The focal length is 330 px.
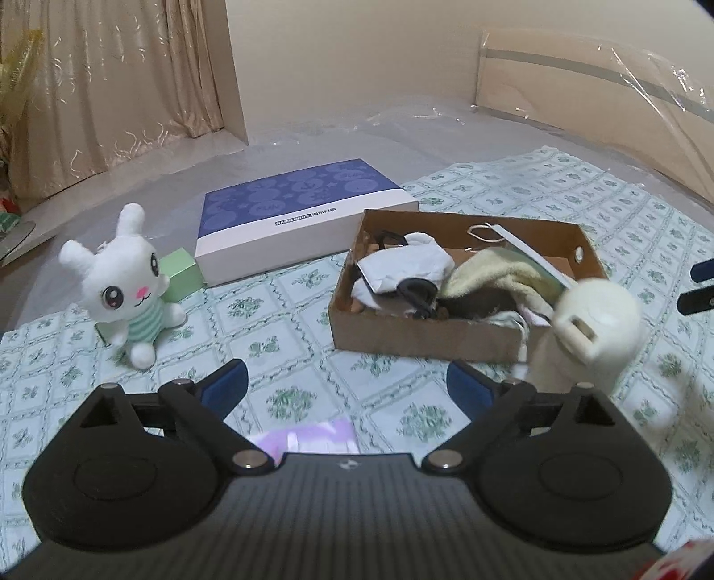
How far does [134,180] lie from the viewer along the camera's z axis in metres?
1.08

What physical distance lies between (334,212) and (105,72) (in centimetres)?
174.8

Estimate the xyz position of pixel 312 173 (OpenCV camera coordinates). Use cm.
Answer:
(-7.1, -22.2, 65.5)

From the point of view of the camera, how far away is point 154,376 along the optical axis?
35.0cm

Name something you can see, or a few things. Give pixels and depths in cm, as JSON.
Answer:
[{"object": "green-patterned cloth", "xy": [286, 312], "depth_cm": 42.3}, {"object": "blue-and-white box", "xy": [304, 214], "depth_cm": 50.3}, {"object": "white plush rabbit", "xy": [121, 279], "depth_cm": 30.8}, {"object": "green box", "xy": [181, 272], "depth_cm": 44.7}]

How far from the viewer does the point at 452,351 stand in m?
0.33

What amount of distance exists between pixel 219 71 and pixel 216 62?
6.3 centimetres

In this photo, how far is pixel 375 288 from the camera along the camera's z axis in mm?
342

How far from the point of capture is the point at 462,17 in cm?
118.4

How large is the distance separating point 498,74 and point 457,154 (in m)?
0.95

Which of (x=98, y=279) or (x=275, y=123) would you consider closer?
(x=98, y=279)

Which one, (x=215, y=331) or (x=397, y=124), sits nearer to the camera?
(x=215, y=331)

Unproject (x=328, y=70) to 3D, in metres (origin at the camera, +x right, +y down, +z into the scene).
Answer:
(-0.073, -0.830, 1.115)

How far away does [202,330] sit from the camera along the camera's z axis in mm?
409

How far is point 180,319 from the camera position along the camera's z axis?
41.3 centimetres

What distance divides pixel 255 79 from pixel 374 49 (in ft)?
1.71

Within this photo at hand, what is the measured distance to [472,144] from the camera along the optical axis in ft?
2.99

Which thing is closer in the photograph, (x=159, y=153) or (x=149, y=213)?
(x=149, y=213)
